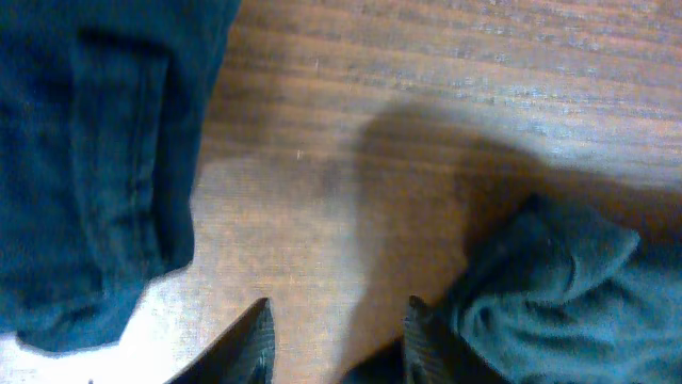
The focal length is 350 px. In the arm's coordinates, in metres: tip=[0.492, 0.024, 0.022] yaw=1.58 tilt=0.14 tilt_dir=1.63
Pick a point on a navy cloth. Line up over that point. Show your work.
Navy cloth: at (110, 62)
Going straight down, the gripper lands at: (328, 253)
Offset right in the picture ≈ -0.035 m
Offset up in the picture ≈ 0.067 m
Picture right, in the arm's axes = (cos(yaw), sin(yaw)) = (cos(1.58), sin(1.58)) = (-0.009, 1.000)
Picture up, in the arm's axes = (-sin(yaw), cos(yaw)) = (-1.000, -0.009)
Move = offset right · picture right + offset up · picture up = -0.035 · (-0.009, 1.000) + 0.067 · (-1.000, -0.009) = (-0.067, -0.036) m
Target = tip + move = (0.492, 0.024) + (-0.067, -0.036) = (0.425, -0.012) m
Length of the move = √((-0.067)² + (-0.036)²) = 0.076 m
Lined up already (within 0.02 m)? 0.076 ≥ 0.02, so no
